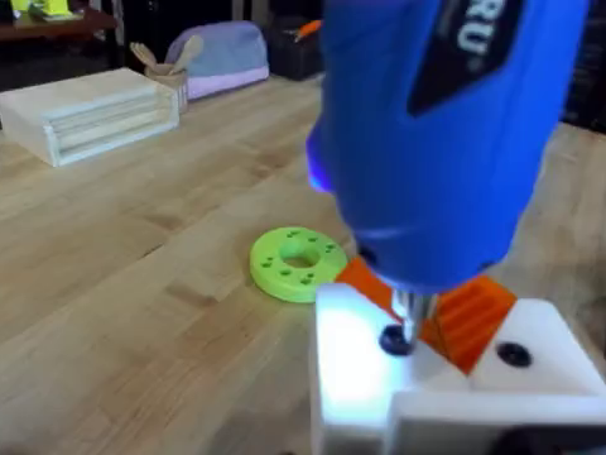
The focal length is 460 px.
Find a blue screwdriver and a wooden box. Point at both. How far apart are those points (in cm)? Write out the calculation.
Blue screwdriver: at (446, 139), depth ≈ 10.1 cm
Wooden box: at (94, 114), depth ≈ 56.9 cm
Offset across the image ≈ 30.6 cm
Depth offset = 56.9 - 10.1 = 46.8 cm
Distance = √(offset across the image² + depth offset²) = √(30.6² + 46.8²) = 55.9 cm
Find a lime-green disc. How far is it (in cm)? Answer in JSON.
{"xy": [298, 263], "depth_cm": 43.7}
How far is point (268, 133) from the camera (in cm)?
67.7
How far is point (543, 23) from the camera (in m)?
0.090
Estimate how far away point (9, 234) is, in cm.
43.6
